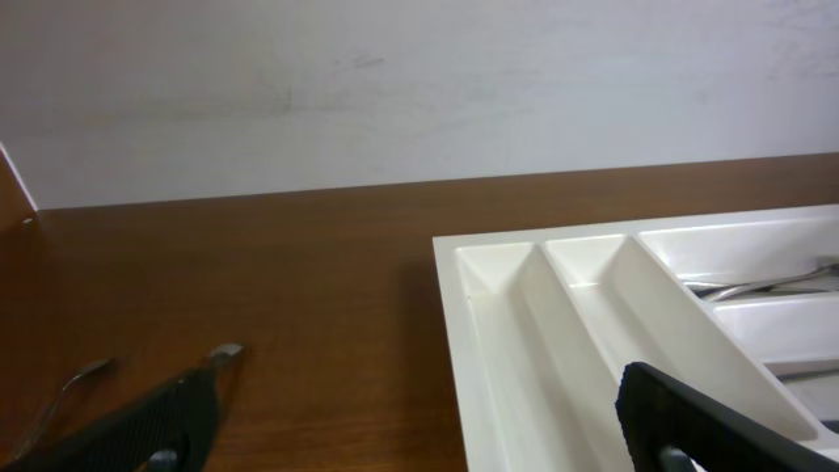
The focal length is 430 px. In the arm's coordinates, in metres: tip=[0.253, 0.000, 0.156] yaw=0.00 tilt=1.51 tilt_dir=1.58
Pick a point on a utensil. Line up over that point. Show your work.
Utensil: at (97, 366)
Where the gripper would land: below the image
Error right in the image ≈ -0.272 m
Error up in the image ≈ 0.175 m
Image right, in the arm's axes = (cos(yaw), sin(yaw)) = (cos(0.00), sin(0.00)) = (1.000, 0.000)
Image up, in the arm's axes = (-sin(yaw), cos(yaw)) = (0.000, 1.000)
Move = error right × image right + error up × image up = -0.272 × (1.000, 0.000) + 0.175 × (0.000, 1.000) = (-0.272, 0.175) m
Goal = tip + move = (0.253, 0.000) + (-0.272, 0.175) = (-0.019, 0.175) m
Distance to move = √((-0.272)² + 0.175²) = 0.323 m
Already lined up (within 0.02 m)? 0.323 ≥ 0.02, so no
